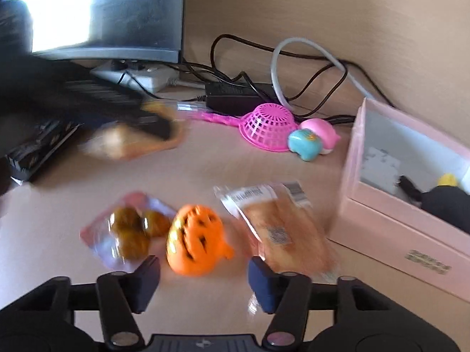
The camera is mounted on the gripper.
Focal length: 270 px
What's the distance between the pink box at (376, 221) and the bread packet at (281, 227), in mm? 80 millimeters.
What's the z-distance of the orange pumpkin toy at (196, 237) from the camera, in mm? 192 millimeters.
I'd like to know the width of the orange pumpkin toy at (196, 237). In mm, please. 47 millimeters.
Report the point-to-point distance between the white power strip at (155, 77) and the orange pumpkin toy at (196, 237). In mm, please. 345 millimeters.
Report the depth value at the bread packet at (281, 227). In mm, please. 188 millimeters.
